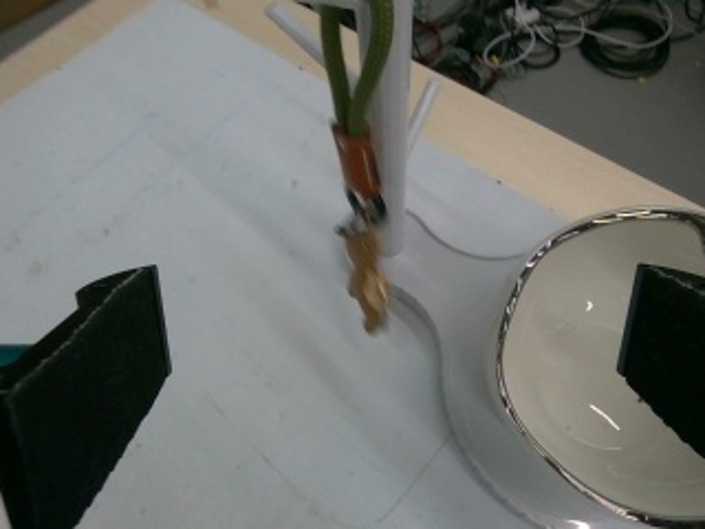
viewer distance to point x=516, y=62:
127 cm.
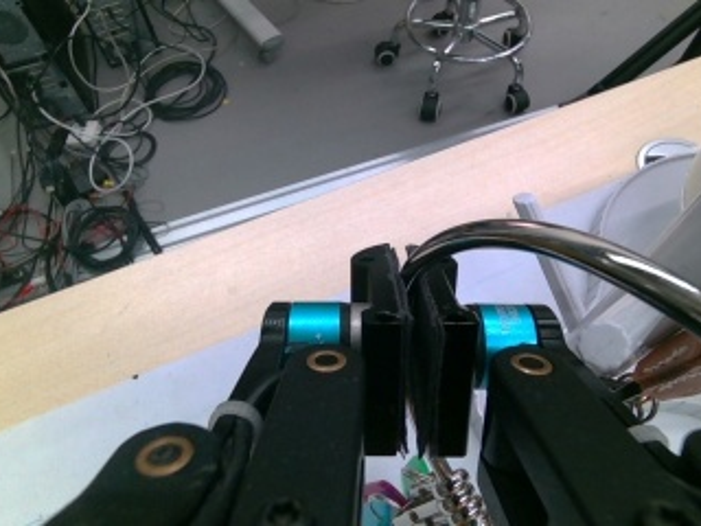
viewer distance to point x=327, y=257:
29 cm.
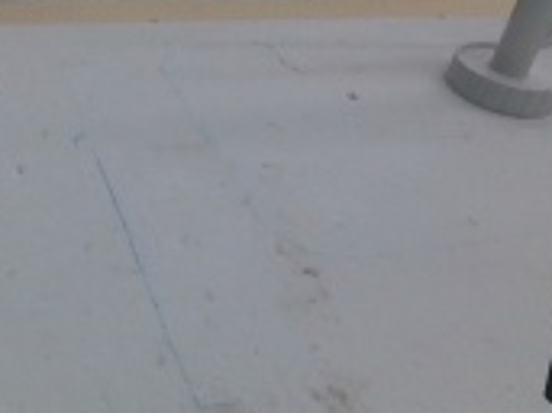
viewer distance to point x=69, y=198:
27 cm.
